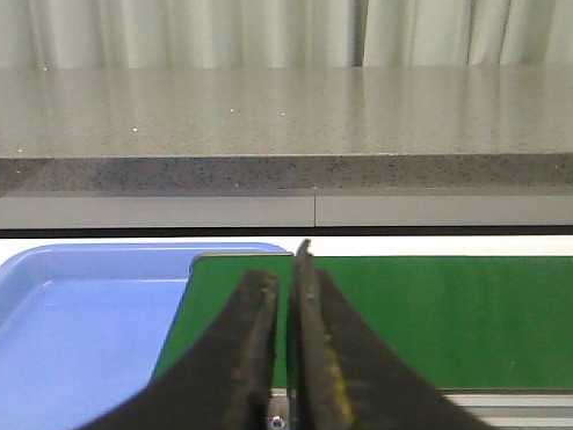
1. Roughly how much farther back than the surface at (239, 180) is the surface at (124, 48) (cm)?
50.8 centimetres
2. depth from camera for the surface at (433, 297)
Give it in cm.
39.3 centimetres
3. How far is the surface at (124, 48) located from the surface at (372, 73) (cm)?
49.6 centimetres
